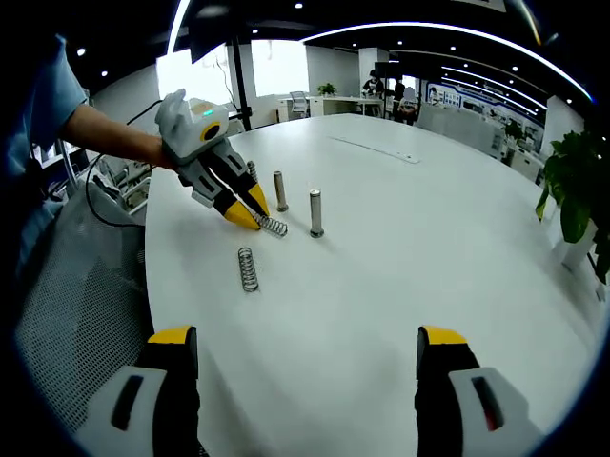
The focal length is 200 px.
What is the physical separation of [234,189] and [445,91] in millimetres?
6530

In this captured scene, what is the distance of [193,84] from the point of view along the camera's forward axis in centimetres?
272.5

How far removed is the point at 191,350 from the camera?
75mm

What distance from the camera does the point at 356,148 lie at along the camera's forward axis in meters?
0.502

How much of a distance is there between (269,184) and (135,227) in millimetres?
279

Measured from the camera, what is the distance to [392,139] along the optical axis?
0.587m

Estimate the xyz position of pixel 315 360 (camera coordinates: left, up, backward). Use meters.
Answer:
(-0.005, -0.096, -0.134)

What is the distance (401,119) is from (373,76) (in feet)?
3.540

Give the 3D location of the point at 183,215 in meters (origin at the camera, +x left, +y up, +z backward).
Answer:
(0.218, 0.036, -0.302)

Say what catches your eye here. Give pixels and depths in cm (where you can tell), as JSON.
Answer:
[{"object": "loose spring", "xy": [247, 268], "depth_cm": 19.5}, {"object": "mesh chair", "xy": [77, 286]}]

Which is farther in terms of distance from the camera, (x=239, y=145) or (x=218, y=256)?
(x=239, y=145)

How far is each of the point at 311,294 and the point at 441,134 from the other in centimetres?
104.2

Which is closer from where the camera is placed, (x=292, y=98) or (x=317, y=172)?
(x=317, y=172)

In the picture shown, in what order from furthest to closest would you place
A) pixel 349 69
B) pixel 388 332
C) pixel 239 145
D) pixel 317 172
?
pixel 349 69 > pixel 239 145 > pixel 317 172 > pixel 388 332

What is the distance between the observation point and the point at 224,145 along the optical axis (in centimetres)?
23.3

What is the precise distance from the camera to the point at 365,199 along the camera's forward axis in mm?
299

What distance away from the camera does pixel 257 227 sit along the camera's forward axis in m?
0.253

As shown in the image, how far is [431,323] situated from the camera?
0.144m
